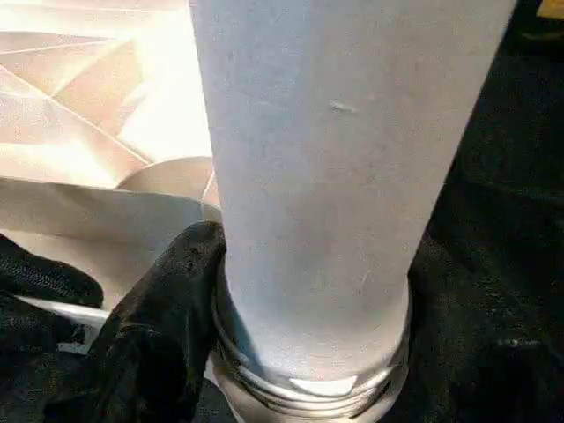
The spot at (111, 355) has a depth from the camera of 6.1 cm.
